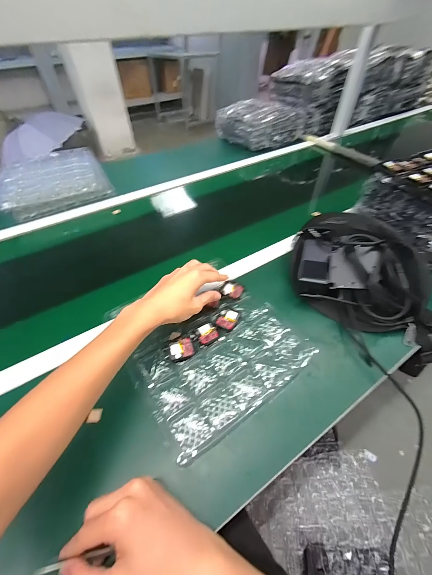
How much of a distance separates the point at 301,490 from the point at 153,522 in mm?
811

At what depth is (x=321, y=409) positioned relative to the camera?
0.35 meters

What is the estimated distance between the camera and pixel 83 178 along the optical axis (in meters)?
0.73

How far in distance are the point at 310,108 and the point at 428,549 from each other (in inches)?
62.99

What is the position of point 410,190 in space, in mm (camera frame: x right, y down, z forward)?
(424, -212, 527)

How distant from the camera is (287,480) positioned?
824 millimetres

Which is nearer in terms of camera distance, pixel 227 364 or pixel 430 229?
pixel 227 364

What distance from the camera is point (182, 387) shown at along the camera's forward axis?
1.206 ft

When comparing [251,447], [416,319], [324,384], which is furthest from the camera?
[416,319]

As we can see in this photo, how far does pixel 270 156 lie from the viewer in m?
1.02

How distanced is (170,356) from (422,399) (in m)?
1.18

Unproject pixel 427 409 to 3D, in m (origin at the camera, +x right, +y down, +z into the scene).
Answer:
(0.877, 0.505, 1.004)

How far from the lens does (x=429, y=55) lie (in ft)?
3.98

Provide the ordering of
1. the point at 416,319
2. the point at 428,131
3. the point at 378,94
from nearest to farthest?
the point at 416,319 → the point at 378,94 → the point at 428,131

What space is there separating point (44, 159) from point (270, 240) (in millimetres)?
781

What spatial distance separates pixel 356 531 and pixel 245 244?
36.93 inches

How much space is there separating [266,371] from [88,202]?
0.71 m

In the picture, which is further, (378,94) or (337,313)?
(378,94)

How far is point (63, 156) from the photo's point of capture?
32.57 inches

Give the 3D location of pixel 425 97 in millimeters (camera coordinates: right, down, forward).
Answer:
(1274, -1158, 1475)

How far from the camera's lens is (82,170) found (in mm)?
732

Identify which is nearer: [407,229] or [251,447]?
[251,447]

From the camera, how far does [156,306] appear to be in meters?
0.34
